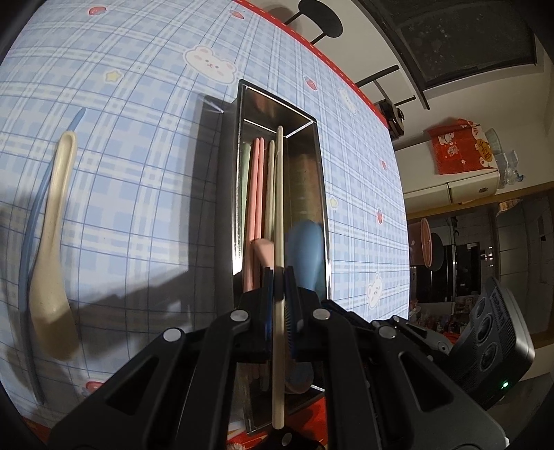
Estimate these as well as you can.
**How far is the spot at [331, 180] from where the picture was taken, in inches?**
10.9 inches

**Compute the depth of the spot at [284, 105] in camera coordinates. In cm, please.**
17.8 centimetres

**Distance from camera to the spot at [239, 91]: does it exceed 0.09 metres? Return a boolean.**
true

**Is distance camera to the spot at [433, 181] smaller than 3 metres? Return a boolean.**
true

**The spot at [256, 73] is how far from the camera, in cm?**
21.9 centimetres

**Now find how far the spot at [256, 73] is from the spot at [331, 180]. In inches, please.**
6.8 inches

